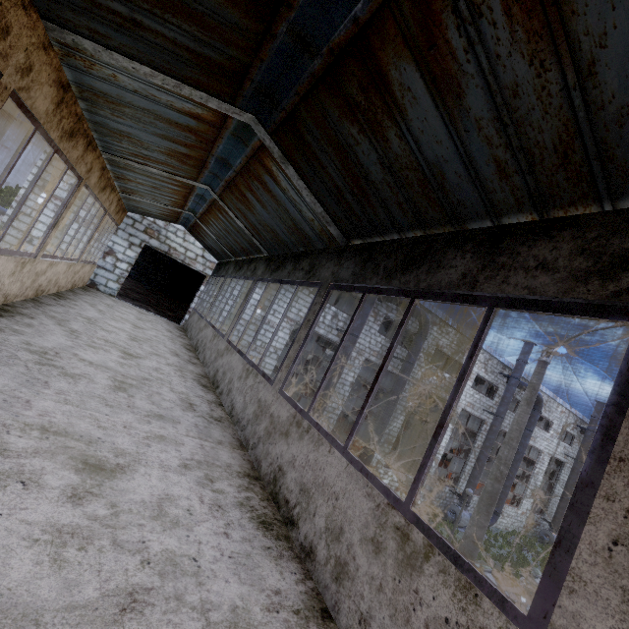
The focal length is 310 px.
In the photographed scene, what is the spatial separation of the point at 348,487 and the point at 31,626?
1.77 meters

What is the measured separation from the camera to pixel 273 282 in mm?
5906

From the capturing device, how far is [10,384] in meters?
2.82

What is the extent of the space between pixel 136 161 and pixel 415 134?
5340 mm

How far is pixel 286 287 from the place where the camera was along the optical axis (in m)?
14.1

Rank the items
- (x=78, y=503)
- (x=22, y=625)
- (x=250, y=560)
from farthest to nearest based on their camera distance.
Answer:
(x=250, y=560) > (x=78, y=503) > (x=22, y=625)

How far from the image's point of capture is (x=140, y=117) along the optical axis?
3932 mm

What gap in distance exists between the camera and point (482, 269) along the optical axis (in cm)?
227

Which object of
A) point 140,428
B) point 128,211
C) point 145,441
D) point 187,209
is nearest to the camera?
point 145,441

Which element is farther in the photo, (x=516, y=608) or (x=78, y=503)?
(x=78, y=503)

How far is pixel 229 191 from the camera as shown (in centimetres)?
567

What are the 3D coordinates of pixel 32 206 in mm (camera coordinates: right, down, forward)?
(-8848, -3382, 9883)

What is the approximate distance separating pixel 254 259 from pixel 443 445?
18.6 m

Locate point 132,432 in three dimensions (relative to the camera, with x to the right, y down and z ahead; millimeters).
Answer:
(-1746, 1134, 3012)

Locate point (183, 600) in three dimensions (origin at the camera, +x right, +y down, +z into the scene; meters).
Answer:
(-0.69, 1.50, 1.65)

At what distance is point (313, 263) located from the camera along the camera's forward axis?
4.79 metres

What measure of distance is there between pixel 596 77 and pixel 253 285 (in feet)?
20.1

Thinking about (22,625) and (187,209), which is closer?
(22,625)

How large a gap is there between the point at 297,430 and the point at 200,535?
1.26 m

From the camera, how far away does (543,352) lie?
8492 mm

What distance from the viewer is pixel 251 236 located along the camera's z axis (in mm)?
6809

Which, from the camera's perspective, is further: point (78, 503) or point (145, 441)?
point (145, 441)

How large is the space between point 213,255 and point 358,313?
394 inches
